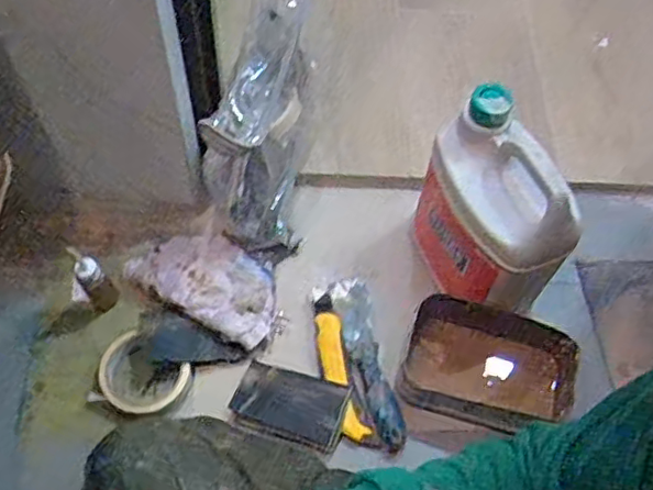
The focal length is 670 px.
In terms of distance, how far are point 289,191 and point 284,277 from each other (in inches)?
4.18

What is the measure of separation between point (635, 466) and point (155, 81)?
1.753 feet

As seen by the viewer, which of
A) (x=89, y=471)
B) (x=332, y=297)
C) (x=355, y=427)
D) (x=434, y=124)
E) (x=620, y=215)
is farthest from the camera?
(x=434, y=124)

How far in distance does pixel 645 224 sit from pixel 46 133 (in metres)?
0.764

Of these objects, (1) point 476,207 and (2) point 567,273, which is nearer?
(1) point 476,207

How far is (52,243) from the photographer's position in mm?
794

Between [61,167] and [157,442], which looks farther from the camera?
[61,167]

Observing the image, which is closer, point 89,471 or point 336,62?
point 89,471

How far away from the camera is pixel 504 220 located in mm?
642

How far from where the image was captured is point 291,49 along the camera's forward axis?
84.2cm

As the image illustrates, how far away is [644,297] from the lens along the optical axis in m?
0.799

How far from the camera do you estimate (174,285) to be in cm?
77.5

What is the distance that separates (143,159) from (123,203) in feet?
0.237

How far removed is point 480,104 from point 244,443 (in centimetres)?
38.8

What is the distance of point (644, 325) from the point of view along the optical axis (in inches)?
30.83

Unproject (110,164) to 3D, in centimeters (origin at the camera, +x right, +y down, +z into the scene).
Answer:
(-24.3, -9.1, 75.9)

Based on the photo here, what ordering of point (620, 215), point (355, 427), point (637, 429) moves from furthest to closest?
point (620, 215) → point (355, 427) → point (637, 429)

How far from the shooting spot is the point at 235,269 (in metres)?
0.803

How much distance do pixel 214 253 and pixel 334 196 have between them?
0.171 m

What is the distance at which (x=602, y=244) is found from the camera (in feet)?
3.048

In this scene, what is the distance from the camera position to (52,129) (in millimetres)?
714

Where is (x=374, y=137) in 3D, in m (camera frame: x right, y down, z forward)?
(0.083, -0.186, 1.172)

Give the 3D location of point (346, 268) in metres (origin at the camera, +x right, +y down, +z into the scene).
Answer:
(0.025, 0.030, 0.842)
